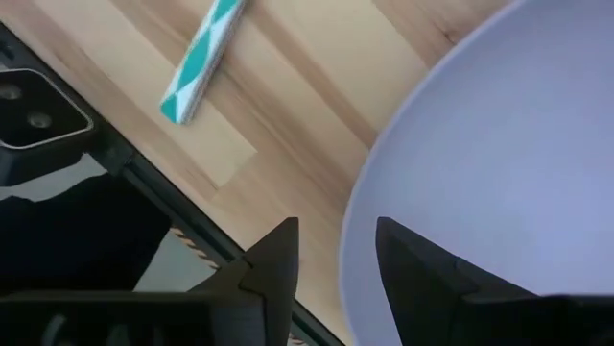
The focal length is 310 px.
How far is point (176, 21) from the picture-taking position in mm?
148

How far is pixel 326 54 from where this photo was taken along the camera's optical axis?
14.0cm

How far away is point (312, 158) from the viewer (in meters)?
0.159

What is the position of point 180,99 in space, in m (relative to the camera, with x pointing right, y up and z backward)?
(-0.061, 0.036, -0.149)

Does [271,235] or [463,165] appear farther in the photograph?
[463,165]

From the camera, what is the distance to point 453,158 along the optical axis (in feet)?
0.463

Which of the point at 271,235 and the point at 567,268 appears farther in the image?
the point at 567,268

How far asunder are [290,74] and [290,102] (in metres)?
0.013

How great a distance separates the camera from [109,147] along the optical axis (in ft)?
0.583

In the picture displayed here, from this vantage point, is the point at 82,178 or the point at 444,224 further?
the point at 82,178

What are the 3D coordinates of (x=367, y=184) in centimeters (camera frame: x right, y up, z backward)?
(2.7, -0.4, -13.9)

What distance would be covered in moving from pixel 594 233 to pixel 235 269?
0.169 metres

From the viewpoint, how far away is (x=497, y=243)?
155 mm

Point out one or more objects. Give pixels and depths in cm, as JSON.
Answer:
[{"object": "plate", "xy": [480, 164], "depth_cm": 14.2}]

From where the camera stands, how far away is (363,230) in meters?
0.145

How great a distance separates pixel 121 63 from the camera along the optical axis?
0.160m

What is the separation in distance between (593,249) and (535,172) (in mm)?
50
